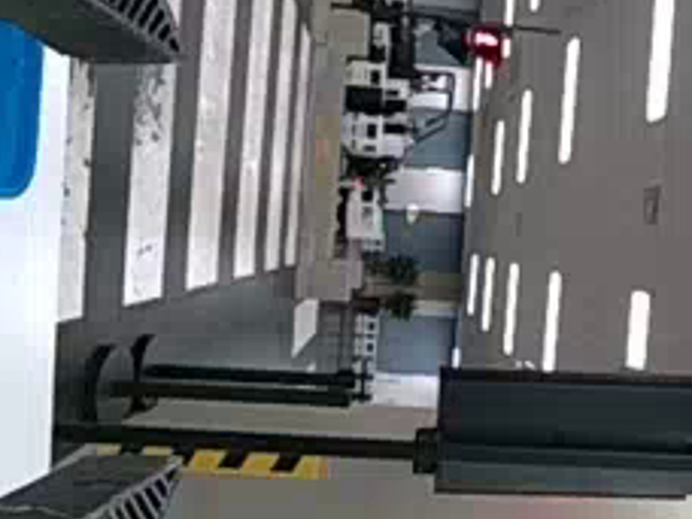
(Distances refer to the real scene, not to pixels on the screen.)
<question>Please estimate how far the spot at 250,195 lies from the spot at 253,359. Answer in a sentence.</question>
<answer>I'd say 3.9 ft.</answer>
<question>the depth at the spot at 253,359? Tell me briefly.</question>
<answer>Close to 15.3 ft.</answer>
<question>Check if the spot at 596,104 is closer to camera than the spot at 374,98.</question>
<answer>Yes.</answer>
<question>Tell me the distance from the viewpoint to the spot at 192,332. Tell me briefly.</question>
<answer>Roughly 10.8 ft.</answer>
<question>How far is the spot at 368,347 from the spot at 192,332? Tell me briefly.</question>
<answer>Somewhere around 23.6 ft.</answer>
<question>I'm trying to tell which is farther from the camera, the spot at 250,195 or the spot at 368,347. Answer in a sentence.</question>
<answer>It's the spot at 368,347.</answer>
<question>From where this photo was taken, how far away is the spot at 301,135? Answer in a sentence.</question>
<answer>The depth is 19.5 ft.</answer>
